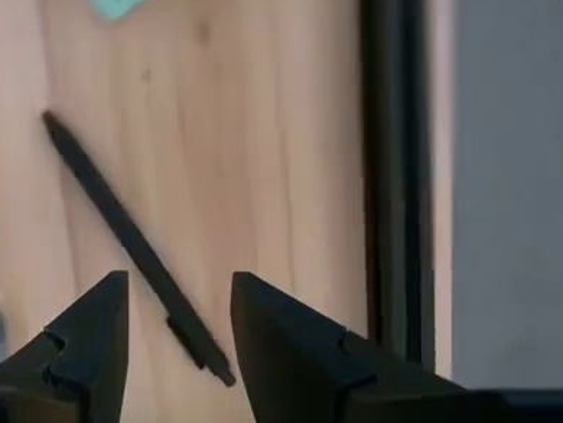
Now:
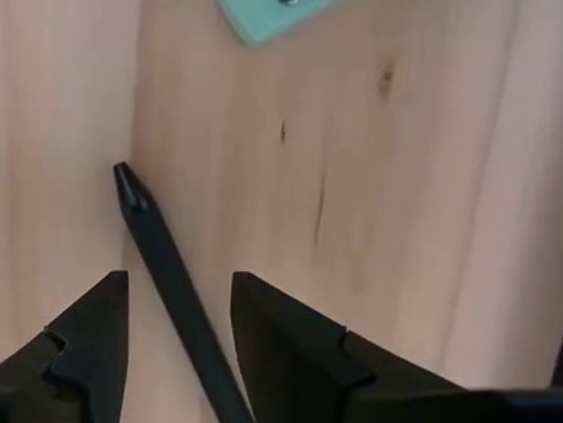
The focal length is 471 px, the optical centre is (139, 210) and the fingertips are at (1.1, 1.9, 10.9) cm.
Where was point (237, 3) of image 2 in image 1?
out of view
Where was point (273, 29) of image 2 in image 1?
[121, 10]
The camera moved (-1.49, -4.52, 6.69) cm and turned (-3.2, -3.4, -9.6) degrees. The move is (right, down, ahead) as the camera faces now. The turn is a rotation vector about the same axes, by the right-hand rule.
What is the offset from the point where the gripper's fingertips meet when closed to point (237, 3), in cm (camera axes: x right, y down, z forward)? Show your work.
In image 1: out of view, so can't triangulate
Depth ≈ 11.6 cm
Right of the camera = (x - centre x) × depth / focal length = (237 - 139) × 11.6 / 471 = 2.4 cm
Down from the camera = (y - centre y) × depth / focal length = (3 - 210) × 11.6 / 471 = -5.1 cm
Offset = (right, down, depth) - fingertips = (2.4, -5.1, 11.6) - (1.1, 1.9, 10.9) = (1.3, -7.0, 0.7) cm
Is that point where the fingertips would close? no
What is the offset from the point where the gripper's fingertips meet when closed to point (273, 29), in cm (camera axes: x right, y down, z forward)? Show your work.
In image 1: (121, 10)
Lens distortion: small
Without the rotation = (121, 10) rotated by (3.2, 3.4, 9.6) degrees = (186, -20)
Parallax in x = 186 - 273 = -87 px
Pixels from centre = 186 - 139 = 47 px
Depth = (focal length × move right - pixels from centre × move ahead) / parallax = (471 × (-1.49) - 47 × 6.69) / (-87) = (-701.79 - 314.43) / (-87) = -1016.22 / (-87) = 11.7 cm
Right of the camera = (x - centre x) × depth / focal length = (273 - 139) × 11.7 / 471 = 3.3 cm
Down from the camera = (y - centre y) × depth / focal length = (29 - 210) × 11.7 / 471 = -4.5 cm
Offset = (right, down, depth) - fingertips = (3.3, -4.5, 11.7) - (1.1, 1.9, 10.9) = (2.2, -6.4, 0.8) cm
Is that point where the fingertips would close? no
